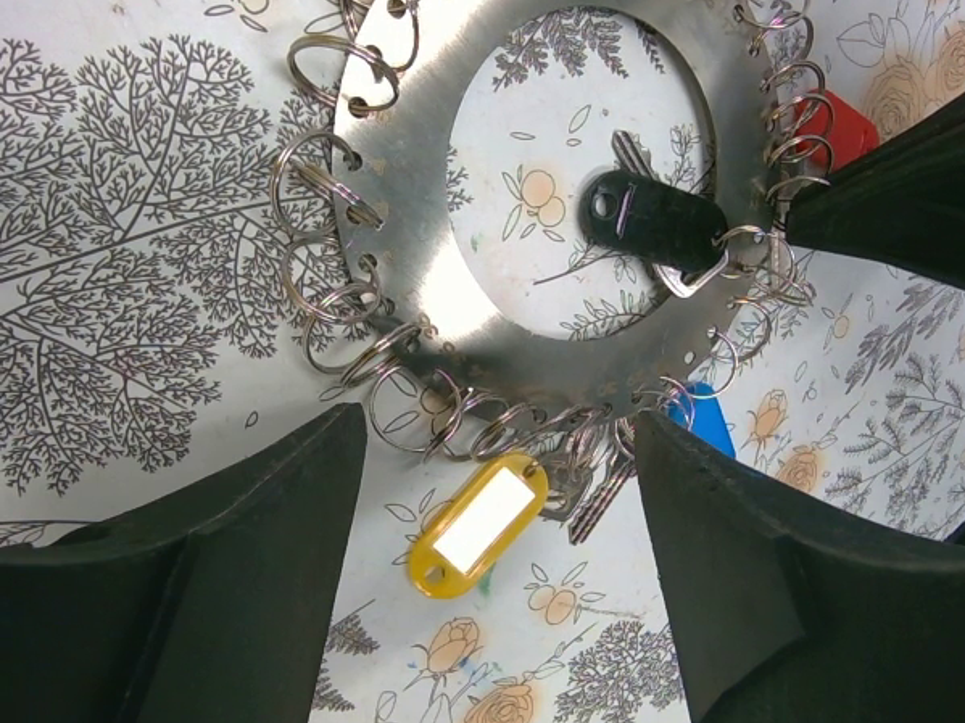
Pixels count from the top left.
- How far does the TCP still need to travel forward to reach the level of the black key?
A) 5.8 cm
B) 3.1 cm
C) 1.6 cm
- A)
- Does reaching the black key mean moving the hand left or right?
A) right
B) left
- A)
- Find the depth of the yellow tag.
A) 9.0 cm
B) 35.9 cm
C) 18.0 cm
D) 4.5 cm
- C)
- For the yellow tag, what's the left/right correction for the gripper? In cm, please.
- Left: 0.5 cm
